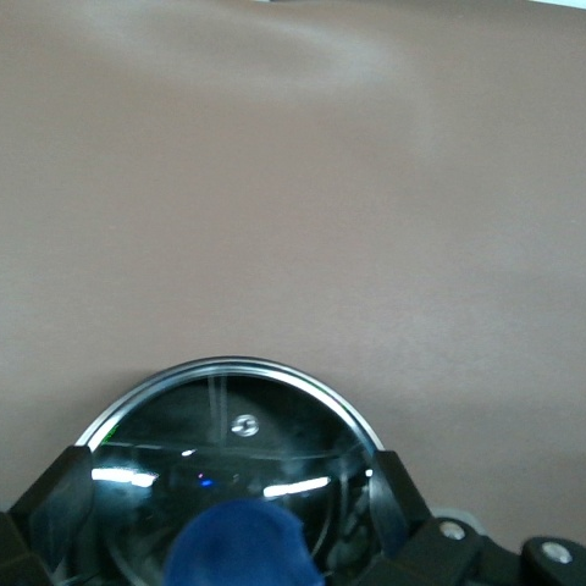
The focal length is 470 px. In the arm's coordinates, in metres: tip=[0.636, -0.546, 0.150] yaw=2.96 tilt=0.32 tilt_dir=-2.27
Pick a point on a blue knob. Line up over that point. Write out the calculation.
Blue knob: at (237, 547)
Where the gripper would land: (217, 447)
Error right in the image ≈ 0.003 m
Error up in the image ≈ -0.029 m
Image right, in the arm's axes = (cos(yaw), sin(yaw)) = (cos(2.96), sin(2.96)) = (-0.984, 0.181)
Image up, in the arm's axes = (-sin(yaw), cos(yaw)) = (-0.181, -0.984)
Move = error right × image right + error up × image up = 0.003 × (-0.984, 0.181) + (-0.029) × (-0.181, -0.984) = (0.002, 0.029) m
Target = tip + move = (0.636, -0.546) + (0.002, 0.029) = (0.638, -0.517) m
Length of the move = √(0.002² + 0.029²) = 0.029 m
Lined up to begin with (within 0.02 m)? 0.029 ≥ 0.02, so no
